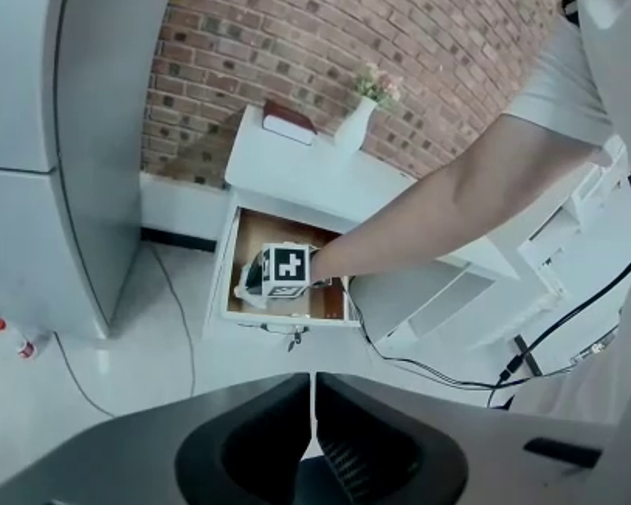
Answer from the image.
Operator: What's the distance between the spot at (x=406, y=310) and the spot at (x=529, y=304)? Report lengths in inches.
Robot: About 43.0 inches, straight-line.
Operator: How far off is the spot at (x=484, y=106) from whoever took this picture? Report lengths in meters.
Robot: 1.040 meters.
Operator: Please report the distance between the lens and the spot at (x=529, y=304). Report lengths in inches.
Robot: The depth is 52.8 inches.
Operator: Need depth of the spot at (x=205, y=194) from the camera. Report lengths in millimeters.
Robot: 1116 millimeters from the camera.
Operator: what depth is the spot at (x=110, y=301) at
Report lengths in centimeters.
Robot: Maybe 77.2 centimeters.
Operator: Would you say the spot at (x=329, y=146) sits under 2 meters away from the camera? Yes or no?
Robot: yes
